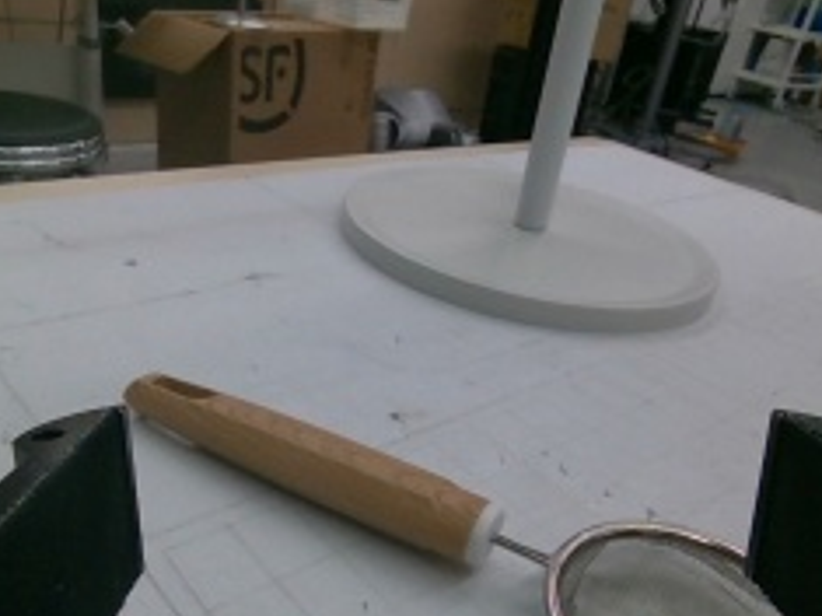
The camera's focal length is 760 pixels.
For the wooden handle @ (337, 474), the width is 1.9 cm.
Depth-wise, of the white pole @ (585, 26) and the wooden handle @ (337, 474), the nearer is the wooden handle.
